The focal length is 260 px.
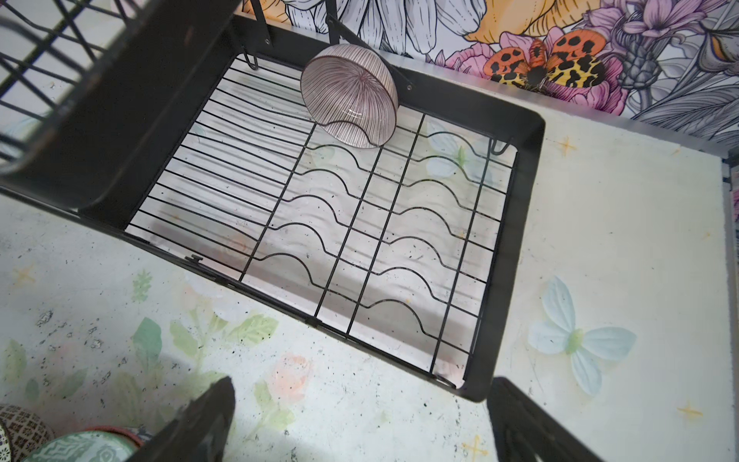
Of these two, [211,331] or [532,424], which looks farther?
[211,331]

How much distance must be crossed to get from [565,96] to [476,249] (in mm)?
288

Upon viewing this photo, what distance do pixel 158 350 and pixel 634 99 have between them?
679 mm

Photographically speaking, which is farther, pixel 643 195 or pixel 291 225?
pixel 643 195

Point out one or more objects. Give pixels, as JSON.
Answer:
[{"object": "black wire dish rack", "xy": [508, 240]}, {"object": "raised black basket tier", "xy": [132, 104]}]

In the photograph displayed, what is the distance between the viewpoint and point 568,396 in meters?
0.271

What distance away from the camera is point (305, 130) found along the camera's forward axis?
0.341 meters

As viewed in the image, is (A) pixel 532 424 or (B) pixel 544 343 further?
(B) pixel 544 343

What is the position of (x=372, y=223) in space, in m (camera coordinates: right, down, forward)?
(0.012, -0.023, 0.306)

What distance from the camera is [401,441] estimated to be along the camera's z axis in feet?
0.854

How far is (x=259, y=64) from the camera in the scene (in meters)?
0.370

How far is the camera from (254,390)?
0.893ft

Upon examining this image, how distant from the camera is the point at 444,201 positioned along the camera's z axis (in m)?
0.316

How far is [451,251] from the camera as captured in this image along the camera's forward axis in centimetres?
30.2

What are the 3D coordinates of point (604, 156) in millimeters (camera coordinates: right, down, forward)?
(326, -112, 347)

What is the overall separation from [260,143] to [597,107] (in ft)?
1.622

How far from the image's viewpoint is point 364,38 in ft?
1.352

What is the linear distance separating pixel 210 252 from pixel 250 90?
0.705ft
